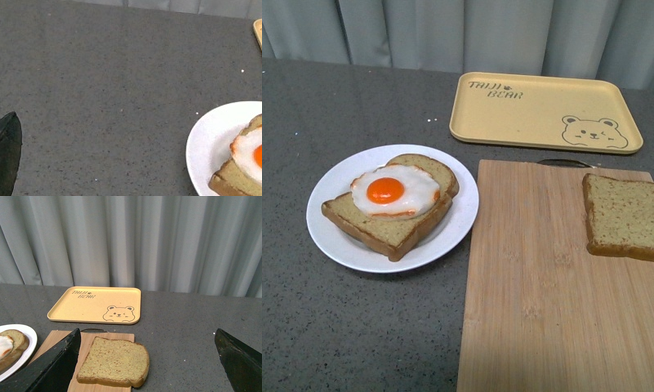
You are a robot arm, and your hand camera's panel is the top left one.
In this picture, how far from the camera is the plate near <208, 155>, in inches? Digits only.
16.4

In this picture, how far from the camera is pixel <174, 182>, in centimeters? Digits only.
40.9

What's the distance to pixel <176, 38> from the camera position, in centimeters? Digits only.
66.1

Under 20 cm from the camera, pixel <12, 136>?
Yep.

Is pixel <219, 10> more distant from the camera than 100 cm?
Nope.

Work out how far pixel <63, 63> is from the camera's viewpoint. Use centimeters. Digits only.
57.8

